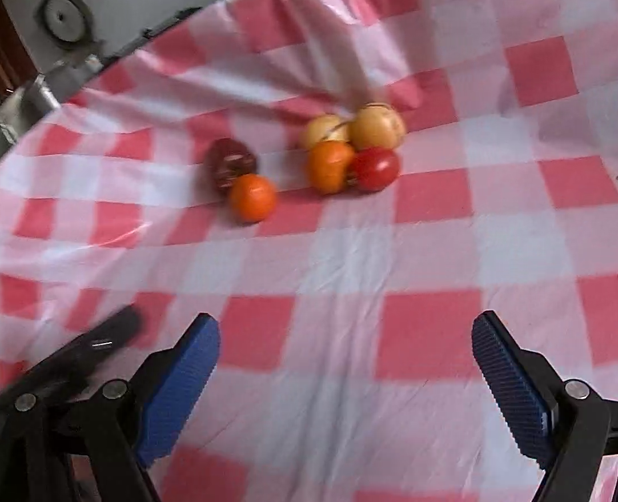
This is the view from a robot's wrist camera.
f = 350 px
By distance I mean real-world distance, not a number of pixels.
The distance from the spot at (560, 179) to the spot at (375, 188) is 5.5 inches.
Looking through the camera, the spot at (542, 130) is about 8.9 inches away.
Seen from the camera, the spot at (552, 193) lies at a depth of 7.7 inches.
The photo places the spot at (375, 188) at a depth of 10.0 inches.
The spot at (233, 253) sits 11.0 inches from the camera.
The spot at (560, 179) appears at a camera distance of 7.8 inches.
